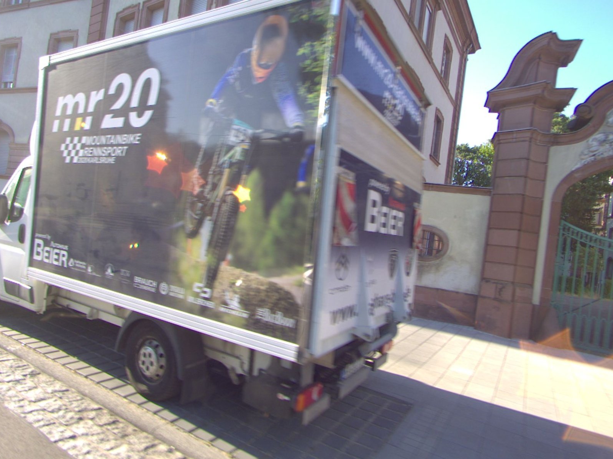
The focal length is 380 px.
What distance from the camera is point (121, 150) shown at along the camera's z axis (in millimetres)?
3245

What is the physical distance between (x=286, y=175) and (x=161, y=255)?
1.25m

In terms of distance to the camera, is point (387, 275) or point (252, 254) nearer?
point (252, 254)

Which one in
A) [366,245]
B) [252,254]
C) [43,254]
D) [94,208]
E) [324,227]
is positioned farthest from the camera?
[43,254]

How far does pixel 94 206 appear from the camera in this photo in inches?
134

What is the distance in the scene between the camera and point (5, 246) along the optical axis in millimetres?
4605

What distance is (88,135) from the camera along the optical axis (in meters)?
3.52

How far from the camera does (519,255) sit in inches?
311

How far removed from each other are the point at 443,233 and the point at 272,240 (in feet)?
23.2

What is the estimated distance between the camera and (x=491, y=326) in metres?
7.94

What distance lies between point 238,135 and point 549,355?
6.96 m

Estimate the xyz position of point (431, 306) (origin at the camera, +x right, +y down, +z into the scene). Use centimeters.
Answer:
(284, 168, 863)

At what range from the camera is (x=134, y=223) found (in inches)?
123

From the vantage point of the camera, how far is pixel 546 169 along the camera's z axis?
8.11m

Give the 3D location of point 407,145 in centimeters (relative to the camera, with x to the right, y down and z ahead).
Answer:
(95, -76, 360)

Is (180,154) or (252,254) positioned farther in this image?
(180,154)

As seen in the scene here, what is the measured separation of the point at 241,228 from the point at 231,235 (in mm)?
88

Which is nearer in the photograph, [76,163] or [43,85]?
[76,163]

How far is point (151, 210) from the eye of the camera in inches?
118

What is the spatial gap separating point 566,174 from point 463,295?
3.19 meters

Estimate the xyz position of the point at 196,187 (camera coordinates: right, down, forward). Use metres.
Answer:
(-0.81, -0.30, 2.78)

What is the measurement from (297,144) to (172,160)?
1.10 metres

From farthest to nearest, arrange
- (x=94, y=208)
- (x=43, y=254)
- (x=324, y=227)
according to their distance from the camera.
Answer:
(x=43, y=254)
(x=94, y=208)
(x=324, y=227)
